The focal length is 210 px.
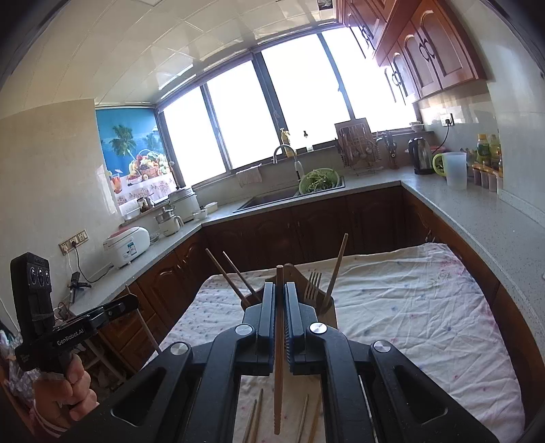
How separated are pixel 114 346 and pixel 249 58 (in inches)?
98.47

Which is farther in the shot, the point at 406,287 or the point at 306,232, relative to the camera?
the point at 306,232

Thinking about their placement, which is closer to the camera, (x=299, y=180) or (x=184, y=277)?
(x=184, y=277)

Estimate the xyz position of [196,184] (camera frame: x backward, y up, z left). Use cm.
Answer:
(-218.1, 55.6, 90.3)

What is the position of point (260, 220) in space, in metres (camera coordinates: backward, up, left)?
(-1.408, 0.087, 0.108)

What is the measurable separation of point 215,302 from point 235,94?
6.623 feet

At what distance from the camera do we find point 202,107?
6.167ft

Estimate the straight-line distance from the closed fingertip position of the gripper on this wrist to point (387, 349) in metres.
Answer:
0.080

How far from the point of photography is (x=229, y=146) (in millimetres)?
2023

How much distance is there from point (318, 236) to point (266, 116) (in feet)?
4.219

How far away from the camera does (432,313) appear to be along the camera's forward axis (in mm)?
310

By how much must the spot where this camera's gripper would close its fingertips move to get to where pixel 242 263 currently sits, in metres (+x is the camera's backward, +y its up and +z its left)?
(-1.481, -0.191, 0.269)

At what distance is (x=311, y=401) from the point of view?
9.88 inches

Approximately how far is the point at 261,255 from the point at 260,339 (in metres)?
1.466

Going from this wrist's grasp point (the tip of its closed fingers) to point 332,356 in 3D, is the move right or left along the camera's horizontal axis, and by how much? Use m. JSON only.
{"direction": "right", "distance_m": 0.018}

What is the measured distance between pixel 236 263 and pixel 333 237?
777 millimetres

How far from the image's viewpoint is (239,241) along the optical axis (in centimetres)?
152.7

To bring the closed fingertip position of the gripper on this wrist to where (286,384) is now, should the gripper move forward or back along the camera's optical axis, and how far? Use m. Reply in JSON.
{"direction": "forward", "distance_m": 0.167}

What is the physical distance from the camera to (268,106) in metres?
1.727

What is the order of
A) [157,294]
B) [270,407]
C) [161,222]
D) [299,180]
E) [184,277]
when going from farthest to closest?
[299,180] → [161,222] → [184,277] → [157,294] → [270,407]

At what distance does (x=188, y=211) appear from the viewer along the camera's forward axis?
5.760ft

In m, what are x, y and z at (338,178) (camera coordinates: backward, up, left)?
(-1.381, 0.388, -0.425)

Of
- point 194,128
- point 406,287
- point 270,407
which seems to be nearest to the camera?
point 270,407

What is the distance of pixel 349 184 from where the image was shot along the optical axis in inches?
49.05

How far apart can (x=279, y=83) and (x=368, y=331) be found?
2059mm

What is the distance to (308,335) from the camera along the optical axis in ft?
0.242

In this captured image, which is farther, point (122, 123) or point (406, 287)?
point (122, 123)
